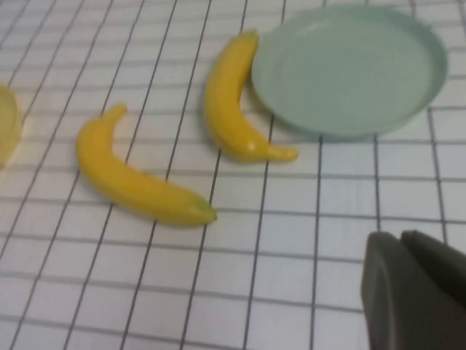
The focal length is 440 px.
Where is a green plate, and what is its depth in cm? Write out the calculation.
Location: (346, 71)
Endpoints: (252, 71), (446, 71)
Size in the image = 446 - 252 = 194 px
Actual size ≈ 18.6 cm
Distance = focal length · actual size / size in the image = 440 · 18.6 / 194 = 42.2 cm
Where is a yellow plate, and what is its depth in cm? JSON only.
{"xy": [10, 118], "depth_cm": 53.2}
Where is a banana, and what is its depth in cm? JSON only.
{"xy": [135, 189], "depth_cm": 39.9}
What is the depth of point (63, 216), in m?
0.438
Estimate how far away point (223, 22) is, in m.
0.556
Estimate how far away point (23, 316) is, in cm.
38.7
